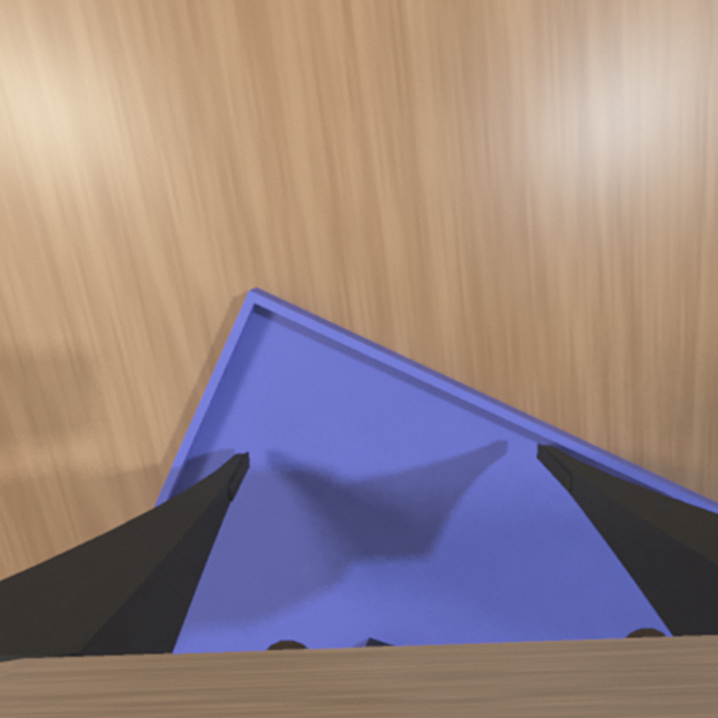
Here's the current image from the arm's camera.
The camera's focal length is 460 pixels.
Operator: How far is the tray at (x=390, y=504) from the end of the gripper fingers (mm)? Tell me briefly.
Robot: Measured from the fingertips, the tray at (x=390, y=504) is 23 mm away.
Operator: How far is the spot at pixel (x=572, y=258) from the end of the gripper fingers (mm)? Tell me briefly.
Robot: Measured from the fingertips, the spot at pixel (x=572, y=258) is 74 mm away.
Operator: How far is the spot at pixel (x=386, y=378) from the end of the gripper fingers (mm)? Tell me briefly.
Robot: Measured from the fingertips, the spot at pixel (x=386, y=378) is 21 mm away.
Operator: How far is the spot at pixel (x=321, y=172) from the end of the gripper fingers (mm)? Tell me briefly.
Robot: Measured from the fingertips, the spot at pixel (x=321, y=172) is 78 mm away.
